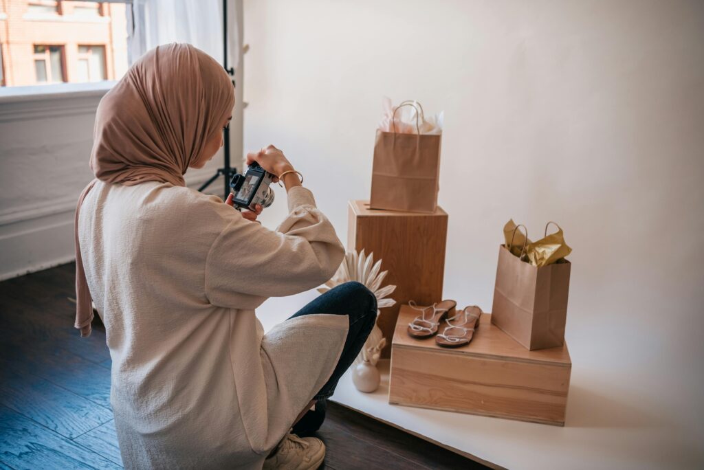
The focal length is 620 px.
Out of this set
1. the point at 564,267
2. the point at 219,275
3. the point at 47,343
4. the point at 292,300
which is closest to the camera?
the point at 219,275

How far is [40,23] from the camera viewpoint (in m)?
2.87

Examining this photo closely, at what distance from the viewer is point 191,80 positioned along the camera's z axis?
3.96 feet

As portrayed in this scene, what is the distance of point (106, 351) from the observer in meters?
2.20

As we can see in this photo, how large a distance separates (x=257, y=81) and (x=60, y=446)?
2.23 meters

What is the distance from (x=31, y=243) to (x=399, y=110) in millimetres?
1822

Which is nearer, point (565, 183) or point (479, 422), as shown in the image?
point (479, 422)

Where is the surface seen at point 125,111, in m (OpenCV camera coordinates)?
(-0.42, -0.23, 1.16)

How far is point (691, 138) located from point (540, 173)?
0.55m

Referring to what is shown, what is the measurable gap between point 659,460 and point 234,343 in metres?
1.30

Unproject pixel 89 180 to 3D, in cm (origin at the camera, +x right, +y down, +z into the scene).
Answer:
(-128, -27, 304)

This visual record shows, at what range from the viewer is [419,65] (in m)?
2.71

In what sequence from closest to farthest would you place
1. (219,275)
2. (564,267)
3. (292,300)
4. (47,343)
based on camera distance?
1. (219,275)
2. (564,267)
3. (47,343)
4. (292,300)

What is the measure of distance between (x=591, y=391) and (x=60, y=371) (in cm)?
177

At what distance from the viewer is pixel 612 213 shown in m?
2.39

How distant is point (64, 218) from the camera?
9.73 feet

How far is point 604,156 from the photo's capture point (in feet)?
7.75

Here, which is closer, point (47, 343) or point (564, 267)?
point (564, 267)

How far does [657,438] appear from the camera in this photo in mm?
1855

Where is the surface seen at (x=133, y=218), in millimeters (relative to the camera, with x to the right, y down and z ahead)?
(-388, -29, 1104)

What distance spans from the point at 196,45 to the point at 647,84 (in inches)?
82.1

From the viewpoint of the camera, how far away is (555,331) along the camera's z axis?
6.06 feet

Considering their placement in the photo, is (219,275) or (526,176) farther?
(526,176)
